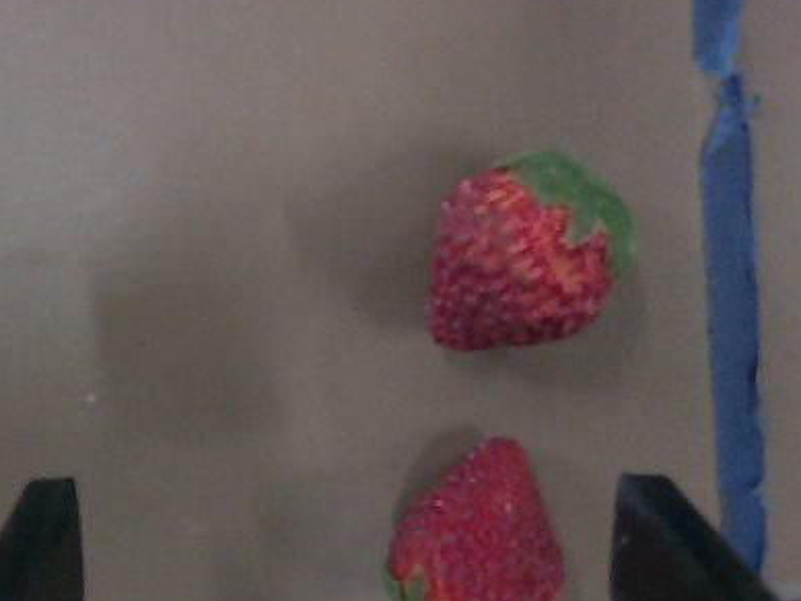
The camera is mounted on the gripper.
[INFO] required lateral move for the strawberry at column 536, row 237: Right.
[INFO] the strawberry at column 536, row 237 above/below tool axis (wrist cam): Up: 0.046 metres.
